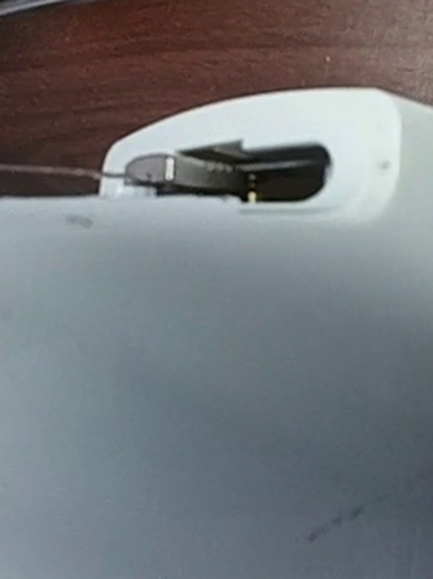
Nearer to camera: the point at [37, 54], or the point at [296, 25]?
the point at [296, 25]

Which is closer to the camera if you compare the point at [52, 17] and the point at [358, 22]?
the point at [358, 22]

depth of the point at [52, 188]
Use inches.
11.1 inches

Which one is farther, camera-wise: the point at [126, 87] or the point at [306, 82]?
the point at [126, 87]

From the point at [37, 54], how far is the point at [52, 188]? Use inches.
3.3 inches

